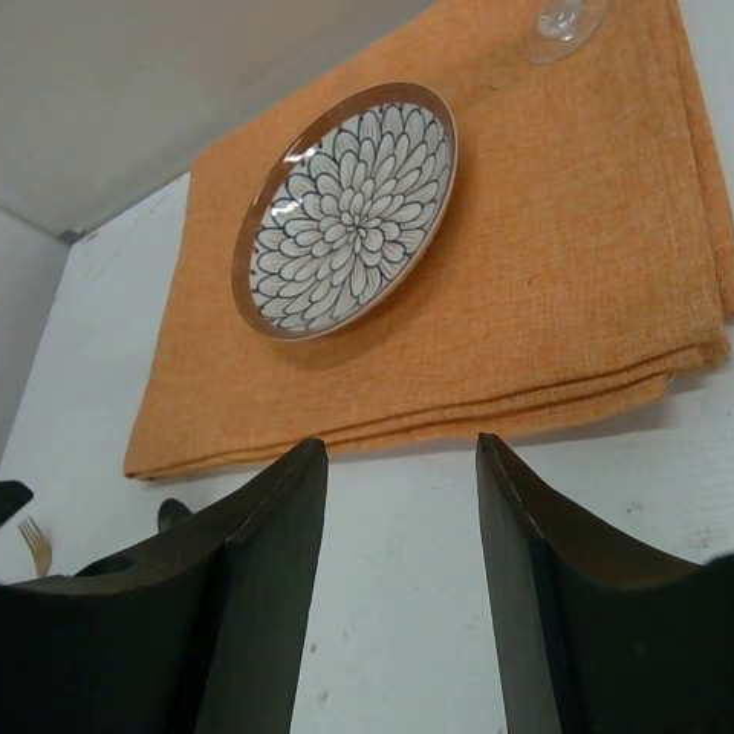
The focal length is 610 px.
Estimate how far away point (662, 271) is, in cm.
28.0
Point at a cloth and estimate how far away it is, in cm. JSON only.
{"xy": [574, 283], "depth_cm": 31.9}
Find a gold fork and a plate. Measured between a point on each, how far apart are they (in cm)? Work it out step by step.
Gold fork: pixel (37, 542), depth ≈ 57.2 cm
Plate: pixel (346, 213), depth ≈ 45.4 cm
Difference across the image ≈ 42.0 cm
Depth difference = 57.2 - 45.4 = 11.8 cm
Distance = sqrt(difference across the image^2 + depth difference^2) = sqrt(42.0^2 + 11.8^2) = 43.6 cm
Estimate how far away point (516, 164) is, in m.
0.378
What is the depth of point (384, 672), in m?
0.312
